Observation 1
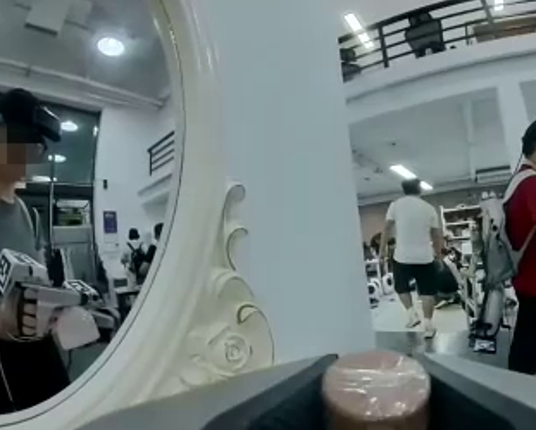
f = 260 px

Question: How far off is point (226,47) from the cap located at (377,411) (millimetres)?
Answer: 512 mm

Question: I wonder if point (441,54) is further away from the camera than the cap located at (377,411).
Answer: yes

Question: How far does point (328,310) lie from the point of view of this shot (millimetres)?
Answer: 561 mm

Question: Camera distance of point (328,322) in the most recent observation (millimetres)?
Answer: 553 mm

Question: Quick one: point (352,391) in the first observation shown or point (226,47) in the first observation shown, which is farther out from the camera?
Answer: point (226,47) in the first observation shown

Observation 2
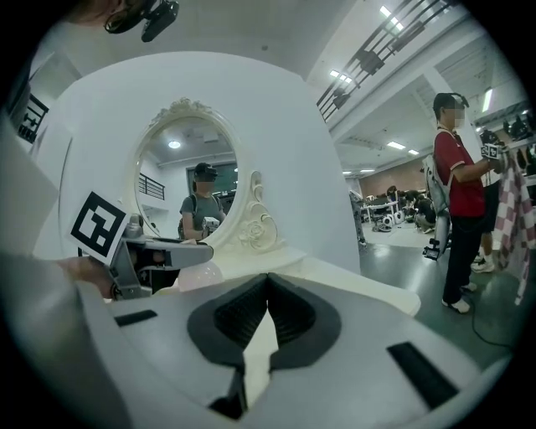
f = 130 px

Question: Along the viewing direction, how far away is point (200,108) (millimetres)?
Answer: 429 mm

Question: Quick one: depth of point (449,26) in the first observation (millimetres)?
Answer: 2134 mm

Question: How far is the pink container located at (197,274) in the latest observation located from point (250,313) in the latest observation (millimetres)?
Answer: 130 mm

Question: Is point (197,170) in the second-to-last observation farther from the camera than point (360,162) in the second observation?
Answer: no

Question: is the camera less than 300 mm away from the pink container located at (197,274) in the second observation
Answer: yes

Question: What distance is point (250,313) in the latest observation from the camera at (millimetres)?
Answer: 79 mm

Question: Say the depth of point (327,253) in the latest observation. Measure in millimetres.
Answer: 567 mm

